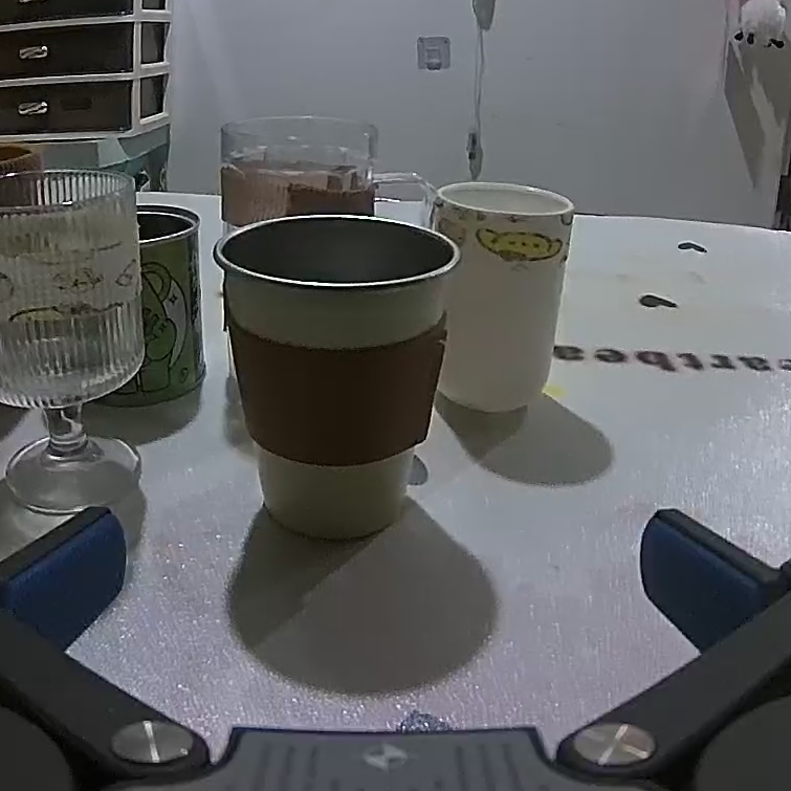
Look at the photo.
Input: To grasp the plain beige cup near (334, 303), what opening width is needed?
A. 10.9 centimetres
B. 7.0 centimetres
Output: B.
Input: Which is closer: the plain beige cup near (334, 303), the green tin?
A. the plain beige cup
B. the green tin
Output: A.
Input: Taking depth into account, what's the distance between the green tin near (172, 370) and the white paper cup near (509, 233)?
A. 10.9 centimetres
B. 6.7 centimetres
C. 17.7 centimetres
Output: C.
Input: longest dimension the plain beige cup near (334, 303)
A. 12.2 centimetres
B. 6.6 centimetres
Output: A.
